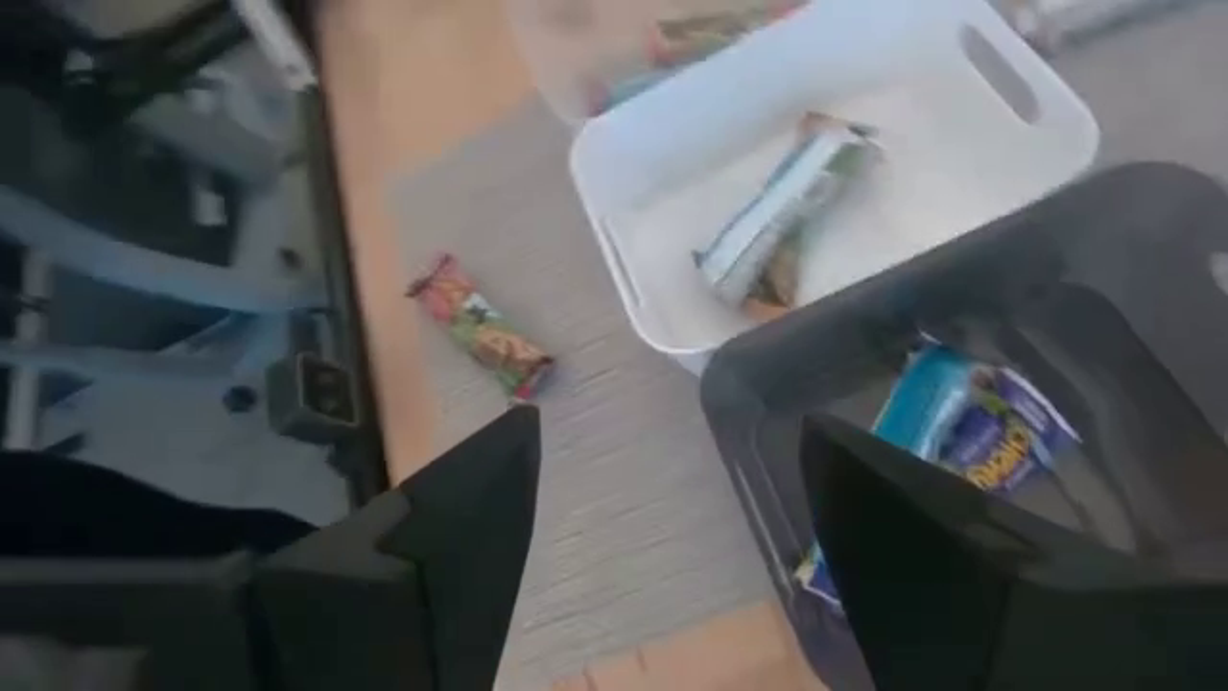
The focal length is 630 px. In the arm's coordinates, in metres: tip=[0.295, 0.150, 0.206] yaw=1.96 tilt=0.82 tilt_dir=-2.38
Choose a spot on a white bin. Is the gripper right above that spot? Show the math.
White bin: pixel (918, 68)
Where the gripper would land: (796, 544)
Error right in the picture ≈ 0.093 m
Error up in the picture ≈ 0.246 m
Picture right, in the arm's axes = (cos(yaw), sin(yaw)) = (cos(1.96), sin(1.96)) = (-0.379, 0.925)
Picture up, in the arm's axes = (-sin(yaw), cos(yaw)) = (-0.925, -0.379)
Move = error right × picture right + error up × picture up = 0.093 × (-0.379, 0.925) + 0.246 × (-0.925, -0.379) = (-0.263, -0.007) m
New position = tip + move = (0.295, 0.150) + (-0.263, -0.007) = (0.032, 0.143) m
Distance to move = √((-0.263)² + (-0.007)²) = 0.263 m
Lined up (within 0.02 m)? 0.263 ≥ 0.02, so no
